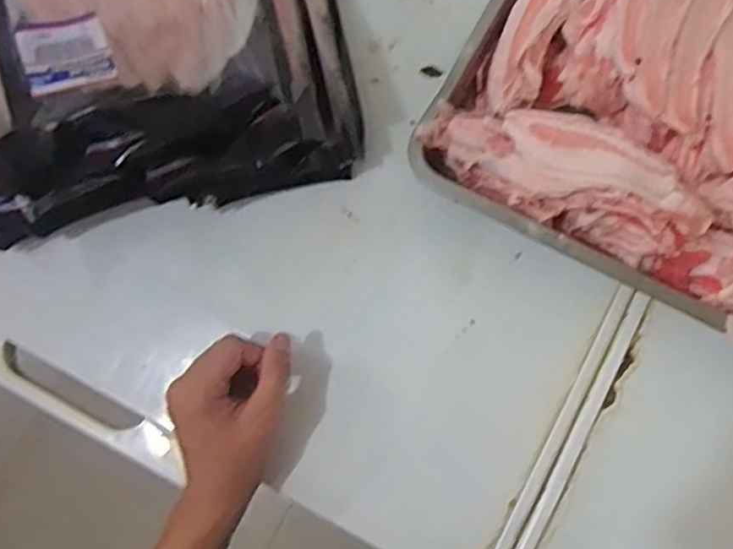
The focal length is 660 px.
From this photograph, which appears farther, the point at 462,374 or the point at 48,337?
the point at 48,337

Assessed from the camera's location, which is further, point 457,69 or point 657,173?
point 457,69

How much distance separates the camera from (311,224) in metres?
0.585

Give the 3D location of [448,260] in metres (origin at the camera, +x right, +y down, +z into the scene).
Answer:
(0.075, -0.013, 0.565)

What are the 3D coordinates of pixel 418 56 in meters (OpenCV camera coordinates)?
(0.052, -0.208, 0.613)

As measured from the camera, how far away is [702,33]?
478 mm

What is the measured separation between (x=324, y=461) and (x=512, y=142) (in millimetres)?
304

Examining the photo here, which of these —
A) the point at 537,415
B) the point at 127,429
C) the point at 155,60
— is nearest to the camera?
the point at 155,60

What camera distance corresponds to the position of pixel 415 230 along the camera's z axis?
571mm

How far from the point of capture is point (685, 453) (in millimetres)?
516

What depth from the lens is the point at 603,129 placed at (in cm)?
51.6

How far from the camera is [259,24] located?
484 mm

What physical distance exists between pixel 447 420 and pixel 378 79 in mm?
313

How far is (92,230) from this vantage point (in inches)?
23.67

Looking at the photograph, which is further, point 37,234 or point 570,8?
point 37,234

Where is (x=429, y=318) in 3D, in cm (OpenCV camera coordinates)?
(5.8, 3.7, 56.4)

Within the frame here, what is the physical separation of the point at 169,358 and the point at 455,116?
1.057 feet

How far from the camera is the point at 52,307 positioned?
0.613 metres

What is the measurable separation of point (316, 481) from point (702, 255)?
0.367 m

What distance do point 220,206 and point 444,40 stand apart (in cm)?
25.7

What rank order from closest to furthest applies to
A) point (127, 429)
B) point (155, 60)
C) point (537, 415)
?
point (155, 60) → point (537, 415) → point (127, 429)

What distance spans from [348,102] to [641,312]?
1.023 ft

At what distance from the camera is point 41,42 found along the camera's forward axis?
461mm
